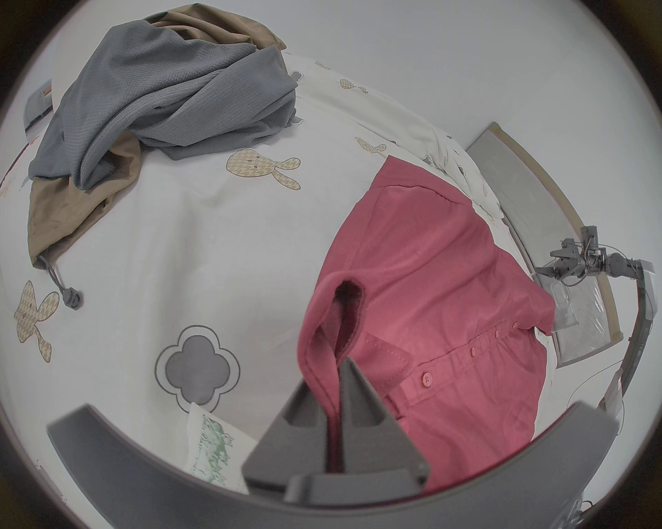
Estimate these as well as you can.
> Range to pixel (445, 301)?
about 15.6 cm
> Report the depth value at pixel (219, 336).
about 8.8 cm
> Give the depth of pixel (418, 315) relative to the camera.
about 13.6 cm
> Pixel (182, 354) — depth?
about 7.3 cm
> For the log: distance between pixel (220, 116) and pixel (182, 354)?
about 18.8 cm
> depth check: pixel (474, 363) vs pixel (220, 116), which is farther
pixel (474, 363)
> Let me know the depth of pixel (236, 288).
about 10.4 cm
